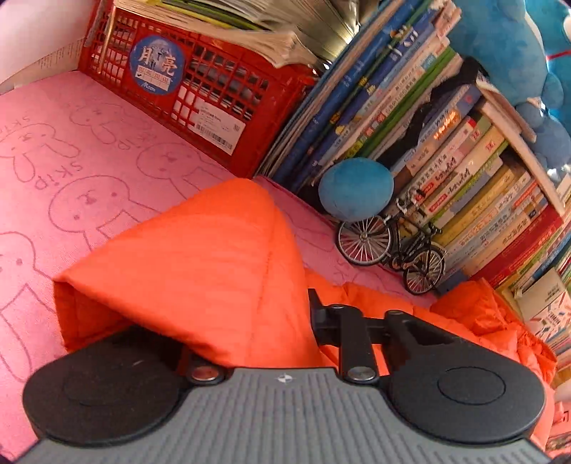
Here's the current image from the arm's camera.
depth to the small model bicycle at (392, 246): 28 cm
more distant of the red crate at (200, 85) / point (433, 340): the red crate at (200, 85)
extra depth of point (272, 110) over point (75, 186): 7 cm
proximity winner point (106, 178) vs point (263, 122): point (106, 178)
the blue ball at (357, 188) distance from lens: 25 cm
